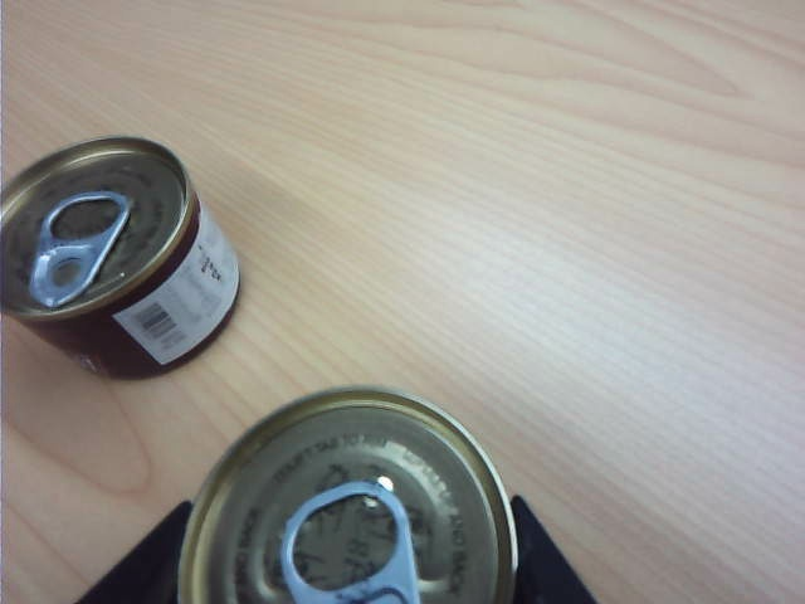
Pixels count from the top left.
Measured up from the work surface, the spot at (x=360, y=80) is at 0.0 centimeters.
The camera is 13.6 centimeters above the work surface.
